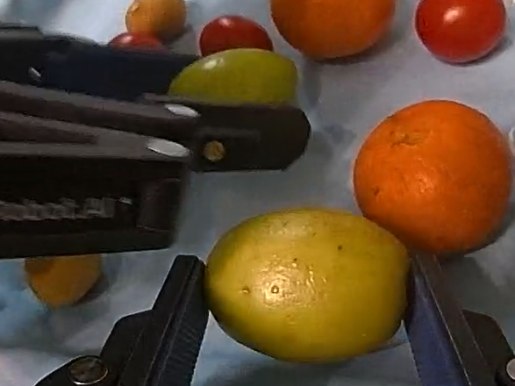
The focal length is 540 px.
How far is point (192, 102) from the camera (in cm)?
12.9
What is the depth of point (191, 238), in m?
0.169
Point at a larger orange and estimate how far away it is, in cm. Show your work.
Location: (433, 175)
Edge pixels: (357, 156), (510, 194)
Size in pixels = √((510 - 357)² + (194 - 156)²) = 158 px
Real size ≈ 4.0 cm
Distance from the camera = focal length × real size / size in pixels = 540 × 4.0 / 158 = 13.7 cm
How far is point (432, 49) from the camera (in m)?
0.183
